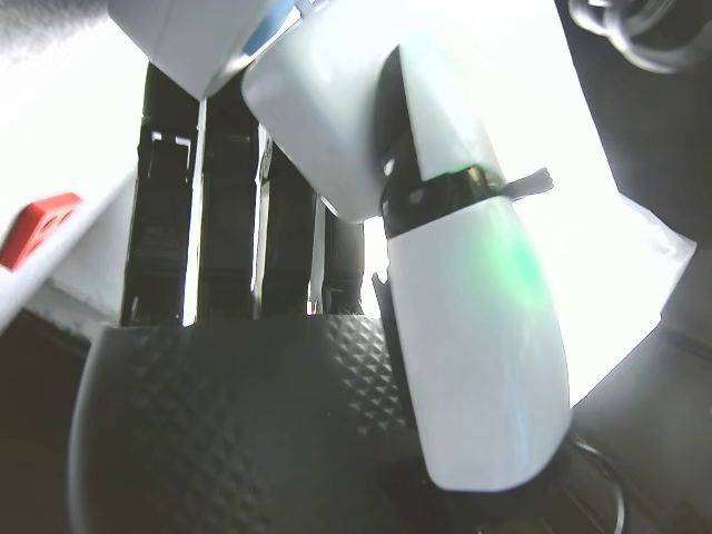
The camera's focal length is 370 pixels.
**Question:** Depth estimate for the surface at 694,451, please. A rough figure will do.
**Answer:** 1387 millimeters

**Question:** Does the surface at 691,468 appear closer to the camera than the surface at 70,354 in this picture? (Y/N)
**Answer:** N

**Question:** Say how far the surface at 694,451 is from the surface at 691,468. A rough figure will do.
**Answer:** 69 millimeters

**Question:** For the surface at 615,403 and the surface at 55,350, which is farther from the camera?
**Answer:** the surface at 615,403

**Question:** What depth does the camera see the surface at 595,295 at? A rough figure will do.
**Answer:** 625 millimeters

